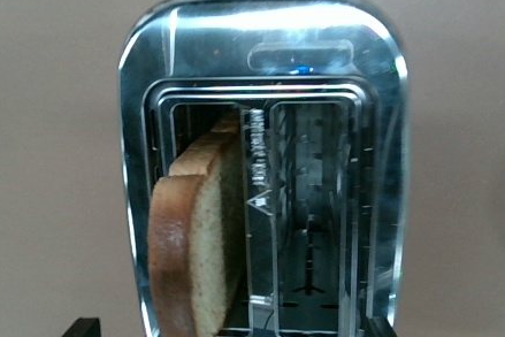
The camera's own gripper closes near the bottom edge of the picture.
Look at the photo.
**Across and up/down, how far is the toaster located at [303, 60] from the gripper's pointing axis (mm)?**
30 millimetres to the right and 104 millimetres up

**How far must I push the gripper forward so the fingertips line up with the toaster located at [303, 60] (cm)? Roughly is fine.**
6 centimetres

